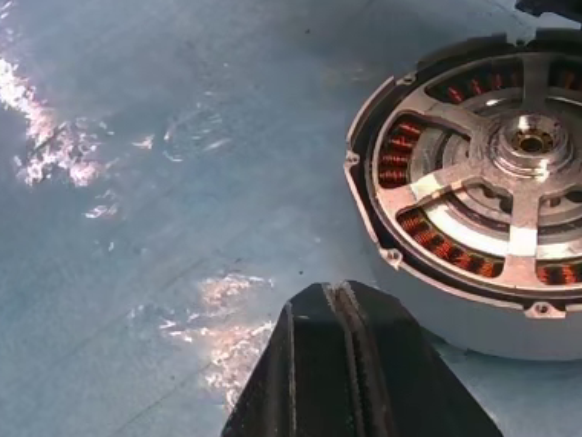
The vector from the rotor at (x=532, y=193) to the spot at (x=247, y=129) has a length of 11 cm.
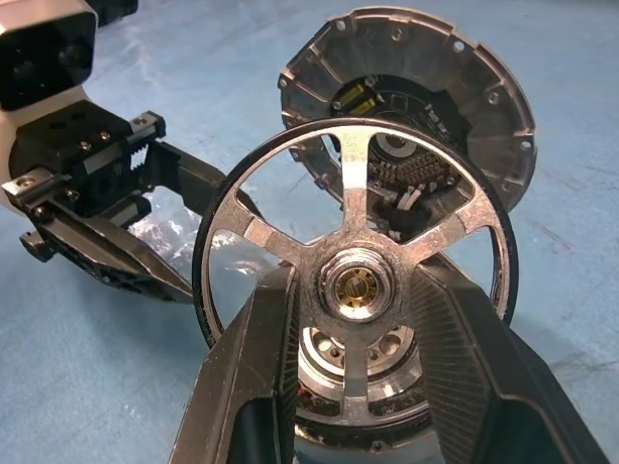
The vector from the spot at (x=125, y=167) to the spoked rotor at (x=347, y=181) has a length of 14 cm.
